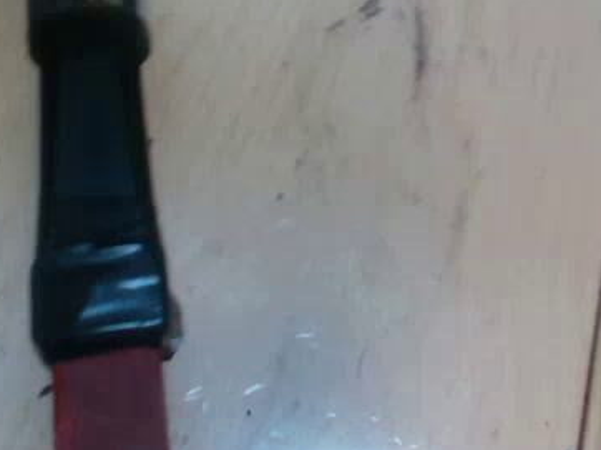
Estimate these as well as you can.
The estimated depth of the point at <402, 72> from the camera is 13.3 inches.
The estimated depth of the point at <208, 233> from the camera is 12.3 inches.
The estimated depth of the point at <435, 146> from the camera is 12.9 inches.
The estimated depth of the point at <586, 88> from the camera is 13.3 inches.
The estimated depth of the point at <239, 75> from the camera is 13.1 inches.
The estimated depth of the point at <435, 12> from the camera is 13.6 inches.
